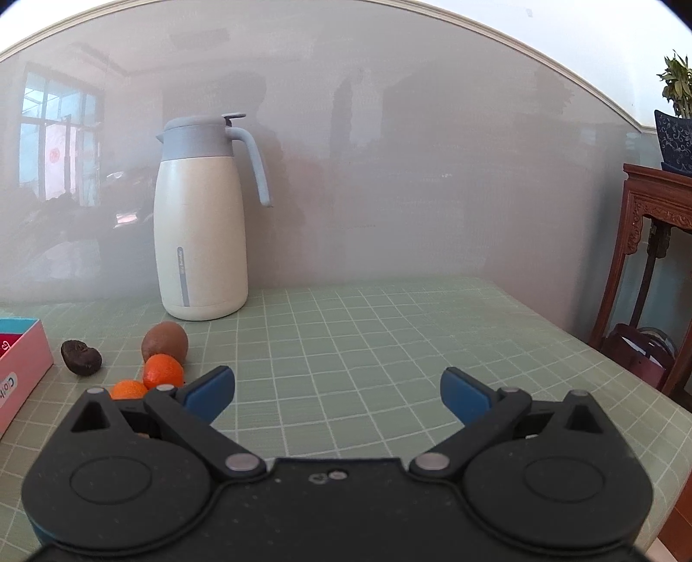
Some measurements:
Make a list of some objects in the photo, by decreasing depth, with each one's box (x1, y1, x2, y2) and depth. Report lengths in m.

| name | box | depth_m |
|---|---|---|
| white thermos jug | [154, 113, 271, 320] | 0.354 |
| brown kiwi | [141, 321, 189, 364] | 0.273 |
| dark purple fruit | [61, 340, 102, 377] | 0.249 |
| orange tangerine | [143, 354, 184, 389] | 0.234 |
| orange tangerine | [110, 380, 147, 399] | 0.205 |

